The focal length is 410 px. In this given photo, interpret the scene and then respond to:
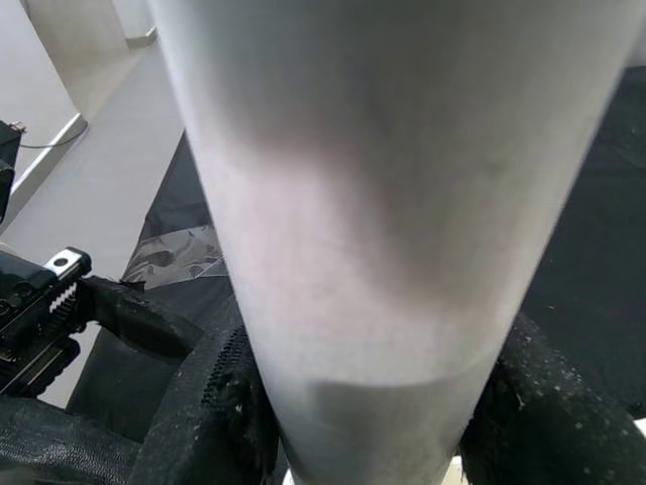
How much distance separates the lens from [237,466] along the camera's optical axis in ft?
0.19

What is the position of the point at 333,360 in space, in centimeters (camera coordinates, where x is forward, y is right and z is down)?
(5.2, 0.1, 1.6)

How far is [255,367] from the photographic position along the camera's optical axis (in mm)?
64

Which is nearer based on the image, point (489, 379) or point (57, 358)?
point (489, 379)

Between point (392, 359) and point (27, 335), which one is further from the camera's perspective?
point (27, 335)

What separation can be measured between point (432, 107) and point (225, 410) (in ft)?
0.16

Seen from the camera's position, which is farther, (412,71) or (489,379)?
(489,379)

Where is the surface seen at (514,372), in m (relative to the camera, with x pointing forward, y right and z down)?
(0.061, 0.028, 0.020)

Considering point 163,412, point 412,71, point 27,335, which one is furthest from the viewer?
point 27,335

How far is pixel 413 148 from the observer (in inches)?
1.54

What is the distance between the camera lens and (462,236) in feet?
0.15

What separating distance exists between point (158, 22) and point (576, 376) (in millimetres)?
72

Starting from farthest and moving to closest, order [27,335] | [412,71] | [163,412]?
[27,335]
[163,412]
[412,71]

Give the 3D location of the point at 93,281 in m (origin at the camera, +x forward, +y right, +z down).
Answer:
(0.198, -0.111, 0.021)

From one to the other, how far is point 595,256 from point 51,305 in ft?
1.08

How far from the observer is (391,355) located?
0.169 ft

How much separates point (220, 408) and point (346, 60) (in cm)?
4.9

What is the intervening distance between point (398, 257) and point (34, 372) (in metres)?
0.18

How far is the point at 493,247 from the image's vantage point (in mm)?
47

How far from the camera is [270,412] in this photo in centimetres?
6.7

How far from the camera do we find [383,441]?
0.06 m

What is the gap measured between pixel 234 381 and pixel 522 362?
0.04 m

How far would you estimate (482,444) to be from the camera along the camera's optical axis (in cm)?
6.5
